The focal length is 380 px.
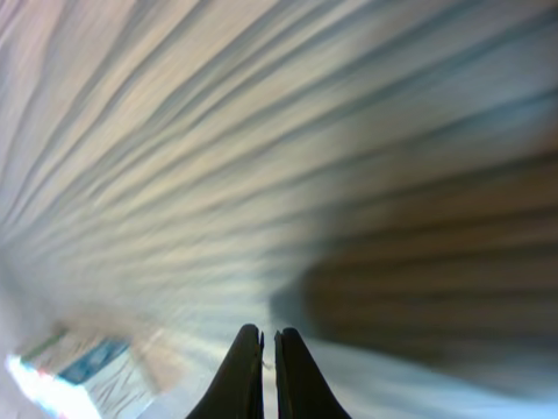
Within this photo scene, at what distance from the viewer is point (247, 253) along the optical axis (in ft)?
0.328

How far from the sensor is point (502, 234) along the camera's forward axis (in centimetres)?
6.0

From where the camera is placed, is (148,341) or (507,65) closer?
(507,65)

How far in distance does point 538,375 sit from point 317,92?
64mm

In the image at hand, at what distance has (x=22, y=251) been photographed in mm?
227

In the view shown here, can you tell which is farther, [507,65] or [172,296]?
[172,296]

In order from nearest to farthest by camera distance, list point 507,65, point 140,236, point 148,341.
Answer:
point 507,65, point 140,236, point 148,341

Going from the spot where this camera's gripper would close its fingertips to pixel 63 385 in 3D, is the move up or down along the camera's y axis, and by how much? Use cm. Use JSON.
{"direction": "down", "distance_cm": 4.9}

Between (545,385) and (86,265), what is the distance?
17.3 cm

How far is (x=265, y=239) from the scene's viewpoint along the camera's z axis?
9.4 centimetres

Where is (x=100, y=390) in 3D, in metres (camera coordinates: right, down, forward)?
(-0.081, 0.083, 0.171)

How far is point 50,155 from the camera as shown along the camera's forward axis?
0.147m

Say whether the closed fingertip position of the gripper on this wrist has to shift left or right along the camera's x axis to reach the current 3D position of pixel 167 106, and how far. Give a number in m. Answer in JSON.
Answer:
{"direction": "left", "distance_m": 0.028}

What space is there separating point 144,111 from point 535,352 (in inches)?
4.00

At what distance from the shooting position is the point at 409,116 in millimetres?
61

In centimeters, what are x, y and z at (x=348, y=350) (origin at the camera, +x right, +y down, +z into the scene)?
(1.7, 3.5, 9.3)

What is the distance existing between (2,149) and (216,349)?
0.138 meters

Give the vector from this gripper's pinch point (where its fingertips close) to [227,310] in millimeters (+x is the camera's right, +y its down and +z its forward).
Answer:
(-16, -3, 23)

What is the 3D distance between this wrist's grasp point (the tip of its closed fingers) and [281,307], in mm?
10

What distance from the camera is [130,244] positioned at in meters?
0.138

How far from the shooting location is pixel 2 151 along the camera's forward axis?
176mm

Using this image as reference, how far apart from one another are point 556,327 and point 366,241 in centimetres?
3.4

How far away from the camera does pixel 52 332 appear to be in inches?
10.63

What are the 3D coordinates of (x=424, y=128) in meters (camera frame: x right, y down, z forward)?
(0.023, -0.013, 0.060)

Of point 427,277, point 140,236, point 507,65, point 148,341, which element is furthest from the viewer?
point 148,341

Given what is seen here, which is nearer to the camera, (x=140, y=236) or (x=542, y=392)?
(x=542, y=392)

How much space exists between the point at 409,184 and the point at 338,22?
0.097 ft
